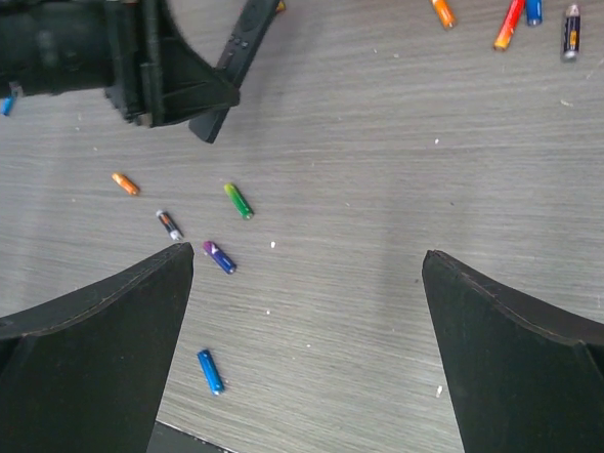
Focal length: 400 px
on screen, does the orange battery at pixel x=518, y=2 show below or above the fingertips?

In the 2D image, the orange battery at pixel x=518, y=2 is above the fingertips.

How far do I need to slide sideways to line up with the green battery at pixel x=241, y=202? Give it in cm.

It comes to 6.9 centimetres to the left.

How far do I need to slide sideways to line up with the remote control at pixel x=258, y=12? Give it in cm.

It comes to 4.4 centimetres to the left.

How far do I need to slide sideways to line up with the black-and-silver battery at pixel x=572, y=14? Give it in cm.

It comes to 19.4 centimetres to the right.

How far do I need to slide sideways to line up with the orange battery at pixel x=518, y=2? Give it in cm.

It comes to 16.2 centimetres to the right.

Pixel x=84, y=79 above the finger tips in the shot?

Yes.

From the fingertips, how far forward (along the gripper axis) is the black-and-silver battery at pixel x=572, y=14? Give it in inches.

Around 8.5 inches to go.

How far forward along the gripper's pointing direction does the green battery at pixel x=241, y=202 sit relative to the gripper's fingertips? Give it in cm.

About 17.4 centimetres along the axis.

